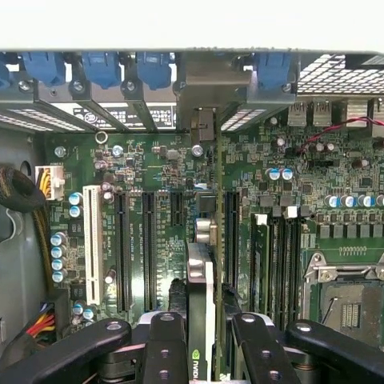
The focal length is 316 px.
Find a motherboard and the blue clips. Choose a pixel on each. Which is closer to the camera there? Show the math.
Motherboard: pixel (314, 172), depth ≈ 23.6 cm
Blue clips: pixel (102, 68), depth ≈ 10.9 cm
Depths: 10.9 < 23.6
Answer: blue clips
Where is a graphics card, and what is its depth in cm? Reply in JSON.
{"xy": [201, 281], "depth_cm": 13.8}
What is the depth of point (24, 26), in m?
0.080
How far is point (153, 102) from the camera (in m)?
0.134
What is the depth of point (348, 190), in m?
0.238
